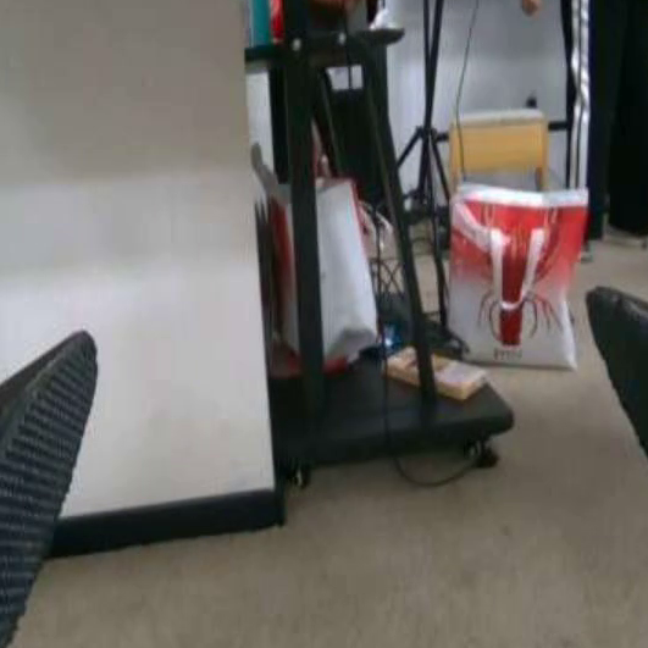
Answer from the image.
(1) How far from the camera would you say the bag @ x=518, y=239 is?
Solution: 1.34 meters
(2) Estimate the bag @ x=518, y=239's real width, not how big it looks in the image.
Solution: 0.26 meters
